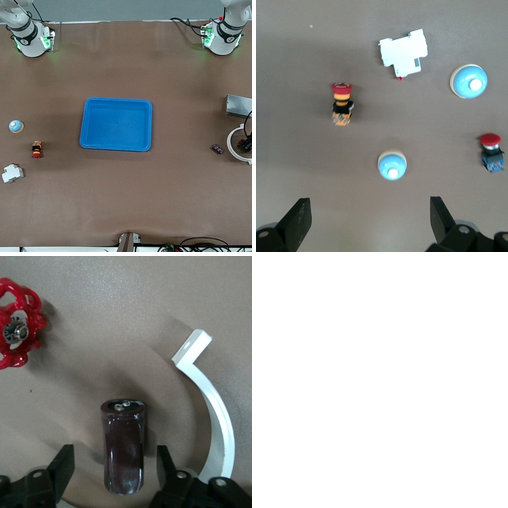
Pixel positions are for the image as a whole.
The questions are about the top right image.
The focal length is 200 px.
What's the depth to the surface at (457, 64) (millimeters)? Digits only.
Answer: 378
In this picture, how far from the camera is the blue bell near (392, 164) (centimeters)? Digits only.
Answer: 42.0
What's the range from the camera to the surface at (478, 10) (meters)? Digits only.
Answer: 0.344
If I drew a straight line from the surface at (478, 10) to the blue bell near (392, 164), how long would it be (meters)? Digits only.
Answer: 0.323
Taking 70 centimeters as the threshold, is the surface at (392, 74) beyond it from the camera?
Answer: no
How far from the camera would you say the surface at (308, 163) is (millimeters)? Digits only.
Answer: 464
